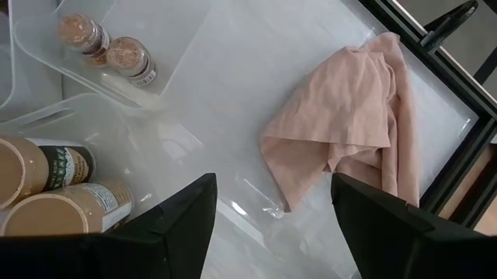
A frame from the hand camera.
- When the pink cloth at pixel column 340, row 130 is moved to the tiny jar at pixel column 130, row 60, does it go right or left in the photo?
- Left.
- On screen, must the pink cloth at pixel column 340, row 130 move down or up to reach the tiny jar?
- Up.
